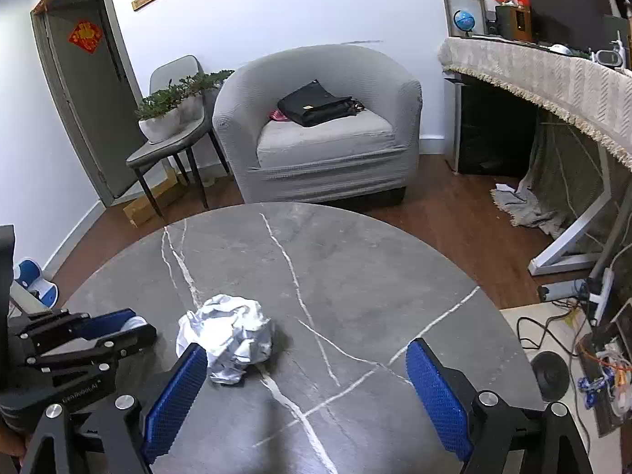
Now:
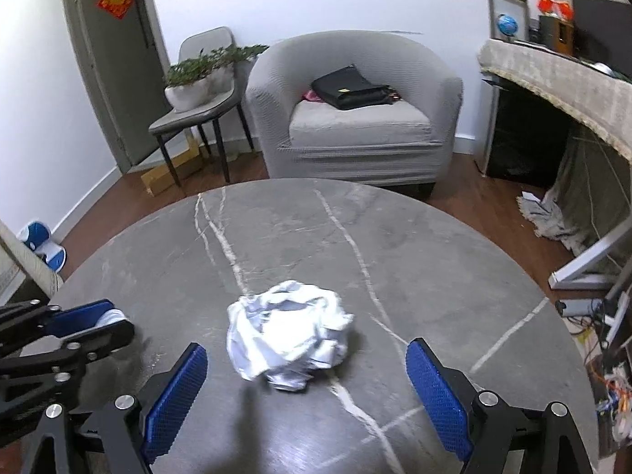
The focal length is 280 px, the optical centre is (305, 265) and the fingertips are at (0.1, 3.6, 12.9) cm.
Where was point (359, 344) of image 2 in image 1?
[287, 343]
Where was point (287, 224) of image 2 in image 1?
[235, 247]
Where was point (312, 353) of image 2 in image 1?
[234, 350]
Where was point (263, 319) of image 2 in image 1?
[201, 327]
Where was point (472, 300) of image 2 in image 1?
[394, 297]
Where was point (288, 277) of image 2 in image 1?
[228, 292]
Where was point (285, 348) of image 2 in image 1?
[213, 347]
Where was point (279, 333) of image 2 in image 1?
[209, 337]
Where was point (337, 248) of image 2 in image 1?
[274, 264]
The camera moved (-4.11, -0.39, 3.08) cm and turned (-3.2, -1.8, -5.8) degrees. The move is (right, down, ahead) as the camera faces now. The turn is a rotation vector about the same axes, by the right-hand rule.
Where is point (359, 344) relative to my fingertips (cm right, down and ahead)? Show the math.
Same point in image 1: (287, 343)
Lens distortion: small
With the camera's turn undone = (287, 343) rotated by (3.2, 1.8, 5.8) degrees = (289, 325)
Parallax in x = 289 - 359 = -70 px
Pixels from centre = 289 - 305 = -16 px
Depth = (focal length * move right - pixels from centre * move ahead) / parallax = (280 * (-4.11) - (-16) * 3.08) / (-70) = (-1150.8 - (-49.28)) / (-70) = -1101.52 / (-70) = 15.7 cm
Right of the camera ~ 3.2 cm
Down from the camera ~ 4.6 cm
From the fingertips = (right, down, depth) - fingertips = (3.2, 4.6, 15.7) - (0.1, 3.6, 12.9) = (3.1, 1.0, 2.8) cm
If I closed now, would that point be between the fingertips? no
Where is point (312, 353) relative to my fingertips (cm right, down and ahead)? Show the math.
Same point in image 1: (234, 350)
Lens distortion: small
With the camera's turn undone = (234, 350) rotated by (3.2, 1.8, 5.8) degrees = (237, 326)
Parallax in x = 237 - 312 = -75 px
Pixels from centre = 237 - 305 = -68 px
Depth = (focal length * move right - pixels from centre * move ahead) / parallax = (280 * (-4.11) - (-68) * 3.08) / (-75) = (-1150.8 - (-209.44)) / (-75) = -941.36 / (-75) = 12.6 cm
Right of the camera ~ 0.3 cm
Down from the camera ~ 4.1 cm
From the fingertips = (right, down, depth) - fingertips = (0.3, 4.1, 12.6) - (0.1, 3.6, 12.9) = (0.2, 0.5, -0.3) cm
If I closed now, would that point be between the fingertips? yes
